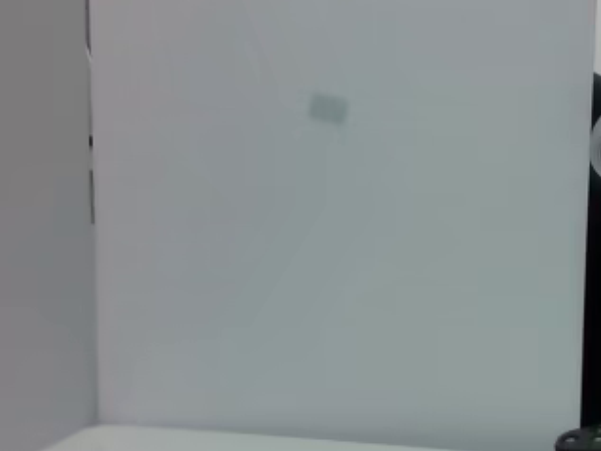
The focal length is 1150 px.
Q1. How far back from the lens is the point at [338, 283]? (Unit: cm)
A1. 95.0 cm

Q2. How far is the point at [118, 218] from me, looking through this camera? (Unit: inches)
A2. 39.2 in

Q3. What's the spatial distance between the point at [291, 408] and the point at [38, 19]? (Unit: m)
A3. 0.370 m

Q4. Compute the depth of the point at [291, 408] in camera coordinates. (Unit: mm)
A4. 967 mm

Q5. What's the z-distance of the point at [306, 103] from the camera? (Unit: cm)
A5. 94.4 cm

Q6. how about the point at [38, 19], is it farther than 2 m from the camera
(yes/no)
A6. no

